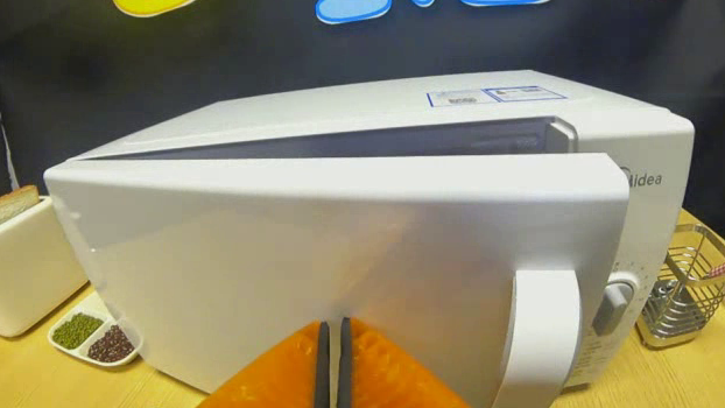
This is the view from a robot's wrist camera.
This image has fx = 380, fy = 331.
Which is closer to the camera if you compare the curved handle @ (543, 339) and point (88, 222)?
The curved handle @ (543, 339) is the nearer one.
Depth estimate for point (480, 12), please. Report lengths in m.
About 0.446 metres from the camera.
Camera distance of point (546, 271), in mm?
Around 114 millimetres.
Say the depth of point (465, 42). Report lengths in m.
Its depth is about 0.472 metres.
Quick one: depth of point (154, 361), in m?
Estimated at 0.278 metres.
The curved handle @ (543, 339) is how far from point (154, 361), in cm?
Around 31.9 centimetres.
